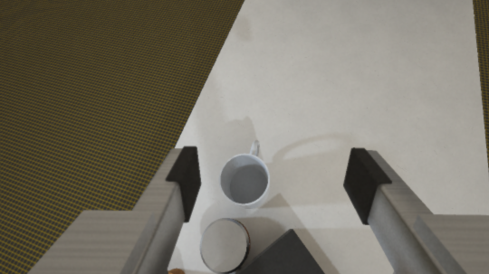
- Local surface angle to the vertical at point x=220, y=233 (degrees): 90 degrees
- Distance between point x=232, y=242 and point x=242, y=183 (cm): 10.9 cm
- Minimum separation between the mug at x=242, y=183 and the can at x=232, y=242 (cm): 2.3 cm
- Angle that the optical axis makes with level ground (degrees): 68 degrees
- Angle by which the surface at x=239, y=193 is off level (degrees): 0 degrees
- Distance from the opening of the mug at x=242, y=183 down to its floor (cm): 8.9 cm
